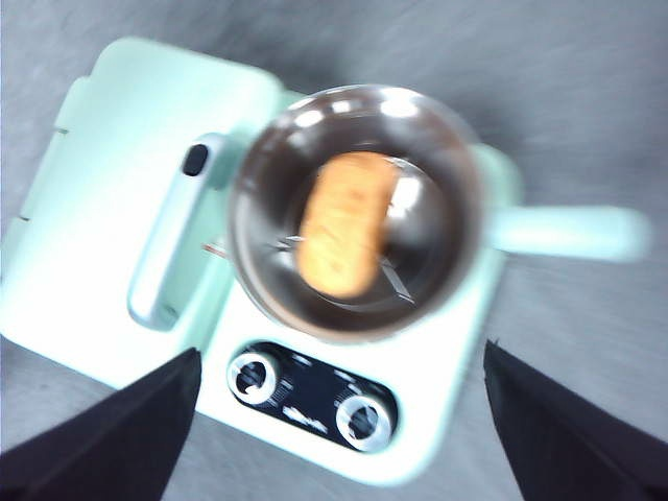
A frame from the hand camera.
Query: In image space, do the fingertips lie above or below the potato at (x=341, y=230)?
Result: Below
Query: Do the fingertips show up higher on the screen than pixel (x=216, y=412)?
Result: Yes
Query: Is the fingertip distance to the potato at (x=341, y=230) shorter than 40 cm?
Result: Yes
